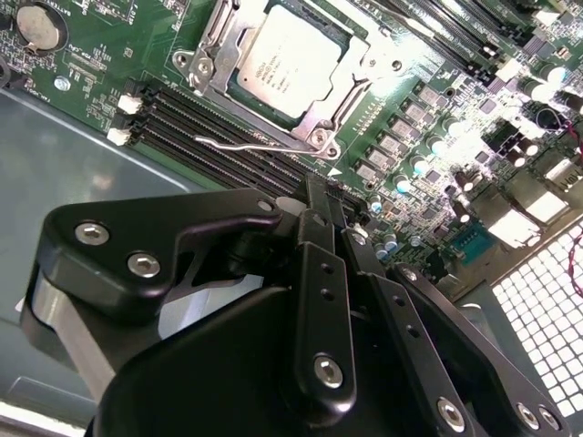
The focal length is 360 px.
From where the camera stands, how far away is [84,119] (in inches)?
8.13

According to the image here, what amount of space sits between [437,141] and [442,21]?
5.8 centimetres

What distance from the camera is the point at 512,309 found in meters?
0.191

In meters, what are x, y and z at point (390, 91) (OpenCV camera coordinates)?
(0.052, -0.065, 0.187)

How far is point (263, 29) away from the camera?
0.168 meters

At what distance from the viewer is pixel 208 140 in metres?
0.206

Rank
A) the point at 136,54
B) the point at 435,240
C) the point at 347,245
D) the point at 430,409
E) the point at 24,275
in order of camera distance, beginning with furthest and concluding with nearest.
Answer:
1. the point at 24,275
2. the point at 435,240
3. the point at 136,54
4. the point at 347,245
5. the point at 430,409

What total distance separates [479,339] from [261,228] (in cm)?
6.7

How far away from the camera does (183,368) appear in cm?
6.1

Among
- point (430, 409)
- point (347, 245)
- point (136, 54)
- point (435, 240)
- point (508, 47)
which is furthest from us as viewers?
point (435, 240)

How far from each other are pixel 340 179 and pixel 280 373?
6.44 inches

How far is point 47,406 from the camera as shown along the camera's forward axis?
0.100 meters

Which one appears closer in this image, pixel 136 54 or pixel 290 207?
pixel 290 207

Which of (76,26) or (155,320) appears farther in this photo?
(76,26)

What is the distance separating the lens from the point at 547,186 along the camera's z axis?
0.189 meters

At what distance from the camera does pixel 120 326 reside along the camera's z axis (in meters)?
0.068

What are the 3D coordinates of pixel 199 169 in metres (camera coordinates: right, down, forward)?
(-0.055, -0.028, 0.217)

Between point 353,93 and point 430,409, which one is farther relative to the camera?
point 353,93

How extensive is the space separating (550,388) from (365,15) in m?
0.189

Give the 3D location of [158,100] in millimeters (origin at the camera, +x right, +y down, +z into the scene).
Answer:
(-71, -63, 193)

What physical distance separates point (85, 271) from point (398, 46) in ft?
0.557

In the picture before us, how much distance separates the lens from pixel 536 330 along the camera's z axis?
174mm

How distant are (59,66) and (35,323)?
16.9 centimetres
